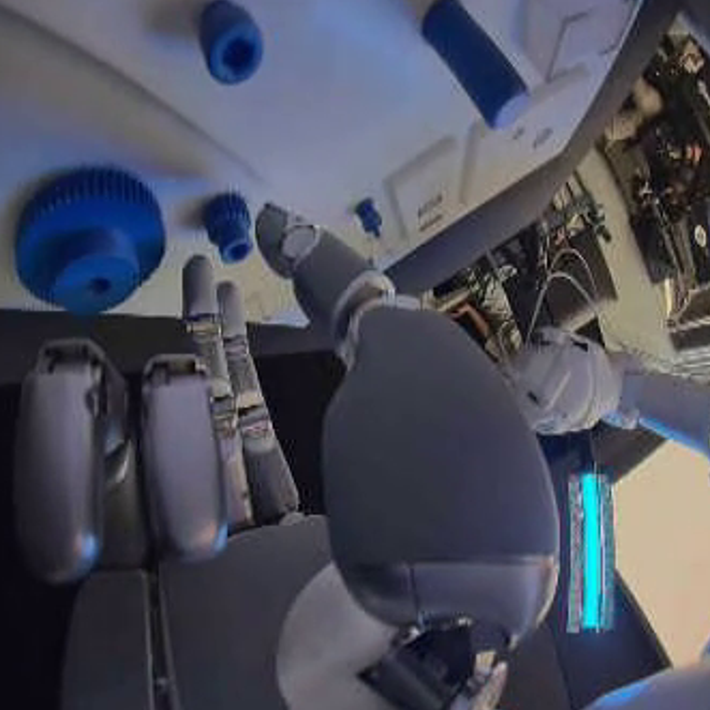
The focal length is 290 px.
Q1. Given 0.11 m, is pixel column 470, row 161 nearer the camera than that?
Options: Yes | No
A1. No

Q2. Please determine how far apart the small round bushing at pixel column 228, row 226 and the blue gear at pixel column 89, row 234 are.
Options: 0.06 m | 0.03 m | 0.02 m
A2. 0.06 m

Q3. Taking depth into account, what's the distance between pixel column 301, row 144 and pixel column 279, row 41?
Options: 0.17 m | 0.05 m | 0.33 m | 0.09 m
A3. 0.05 m

